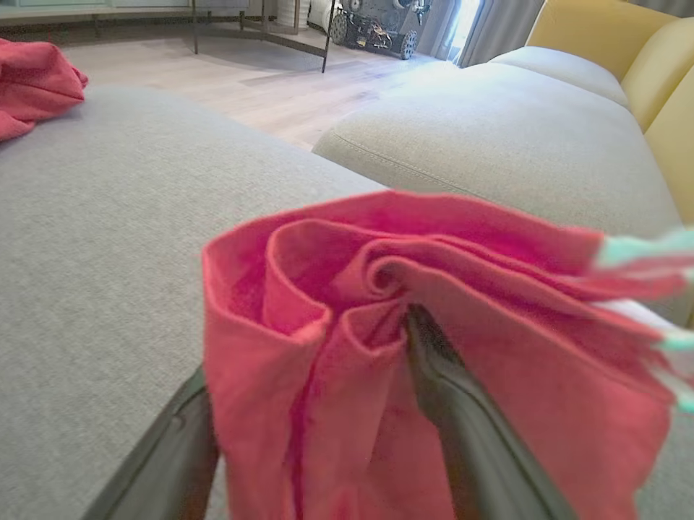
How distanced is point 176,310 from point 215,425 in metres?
0.120

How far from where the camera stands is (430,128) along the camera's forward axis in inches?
22.02

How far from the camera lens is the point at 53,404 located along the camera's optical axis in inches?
5.13

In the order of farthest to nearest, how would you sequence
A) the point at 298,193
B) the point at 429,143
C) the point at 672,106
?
the point at 672,106, the point at 429,143, the point at 298,193

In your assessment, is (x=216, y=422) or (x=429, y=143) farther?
(x=429, y=143)

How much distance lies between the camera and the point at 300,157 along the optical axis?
36.7 centimetres

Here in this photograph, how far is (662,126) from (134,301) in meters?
1.357

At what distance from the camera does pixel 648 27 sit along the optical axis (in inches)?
77.81

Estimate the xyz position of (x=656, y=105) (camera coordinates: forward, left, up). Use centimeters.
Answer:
(121.0, -100.1, 50.3)

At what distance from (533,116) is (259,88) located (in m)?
1.371

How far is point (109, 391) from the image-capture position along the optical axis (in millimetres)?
138

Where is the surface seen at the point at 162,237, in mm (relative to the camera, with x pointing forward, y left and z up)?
(215, 114, 14)

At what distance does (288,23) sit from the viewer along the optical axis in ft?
9.668

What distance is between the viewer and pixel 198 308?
179 mm

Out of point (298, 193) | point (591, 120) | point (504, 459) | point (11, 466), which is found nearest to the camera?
point (504, 459)

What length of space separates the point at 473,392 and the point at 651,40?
2.602 meters

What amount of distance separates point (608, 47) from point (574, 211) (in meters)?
2.305

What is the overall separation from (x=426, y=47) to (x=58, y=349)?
3.805 m

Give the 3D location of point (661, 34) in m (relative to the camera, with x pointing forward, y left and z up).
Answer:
(1.704, -1.438, 1.034)

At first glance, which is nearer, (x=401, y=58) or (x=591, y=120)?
(x=591, y=120)

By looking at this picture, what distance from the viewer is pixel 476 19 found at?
10.161 ft

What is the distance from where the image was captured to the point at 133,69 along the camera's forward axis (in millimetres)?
1600

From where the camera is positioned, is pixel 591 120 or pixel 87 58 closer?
pixel 591 120
